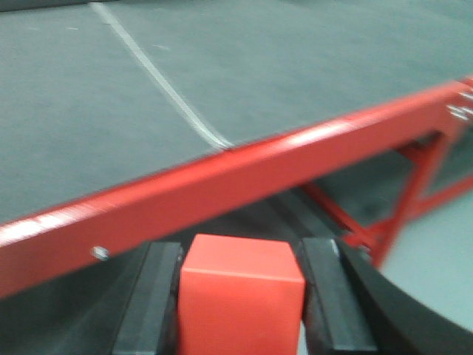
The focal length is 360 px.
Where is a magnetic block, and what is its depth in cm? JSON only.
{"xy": [242, 285], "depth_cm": 9.2}
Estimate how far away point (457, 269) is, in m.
1.40
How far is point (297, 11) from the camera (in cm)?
117.7
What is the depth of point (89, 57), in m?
0.83
